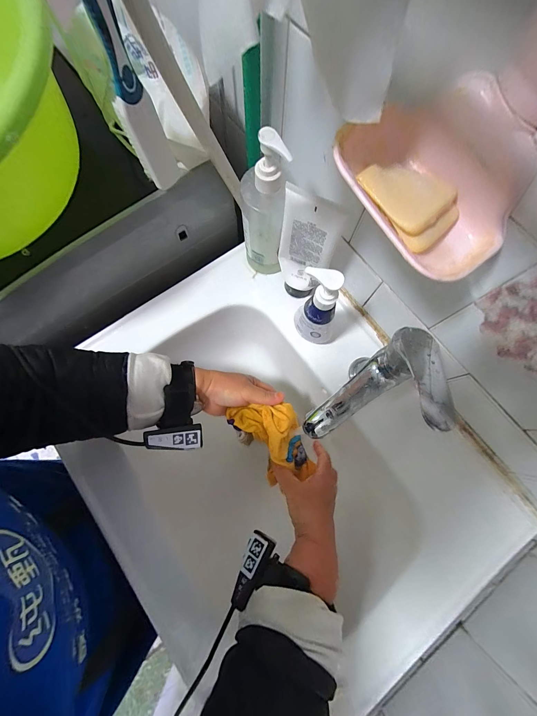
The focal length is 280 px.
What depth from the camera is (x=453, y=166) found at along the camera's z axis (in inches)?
8.00

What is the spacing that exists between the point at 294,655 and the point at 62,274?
0.479 metres

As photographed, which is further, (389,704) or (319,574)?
(389,704)

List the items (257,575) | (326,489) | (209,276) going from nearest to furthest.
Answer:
(257,575) → (326,489) → (209,276)

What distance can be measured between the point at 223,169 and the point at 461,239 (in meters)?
0.301

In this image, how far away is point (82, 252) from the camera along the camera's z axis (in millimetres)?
353

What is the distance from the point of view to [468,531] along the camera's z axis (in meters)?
0.394

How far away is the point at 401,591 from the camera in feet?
1.248

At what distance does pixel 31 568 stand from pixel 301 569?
0.226 meters

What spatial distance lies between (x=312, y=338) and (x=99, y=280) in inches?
12.71

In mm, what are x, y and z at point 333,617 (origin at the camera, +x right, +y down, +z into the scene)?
(60, 237, 252)

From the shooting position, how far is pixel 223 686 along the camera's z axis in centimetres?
23.9

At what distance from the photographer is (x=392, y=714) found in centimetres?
36.7

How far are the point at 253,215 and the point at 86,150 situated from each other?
0.291 meters

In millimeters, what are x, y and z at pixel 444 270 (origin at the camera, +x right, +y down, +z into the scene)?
(135, -67, 211)

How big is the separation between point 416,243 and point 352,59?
0.377 feet

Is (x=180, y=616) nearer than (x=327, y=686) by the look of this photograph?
No

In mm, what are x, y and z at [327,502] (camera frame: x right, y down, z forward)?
(71, 174, 331)

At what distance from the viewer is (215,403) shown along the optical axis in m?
0.384

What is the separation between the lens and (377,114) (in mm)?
167

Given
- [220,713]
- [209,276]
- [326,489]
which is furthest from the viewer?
[209,276]

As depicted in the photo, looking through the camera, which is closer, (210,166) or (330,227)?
(330,227)

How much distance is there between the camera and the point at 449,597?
0.361 m
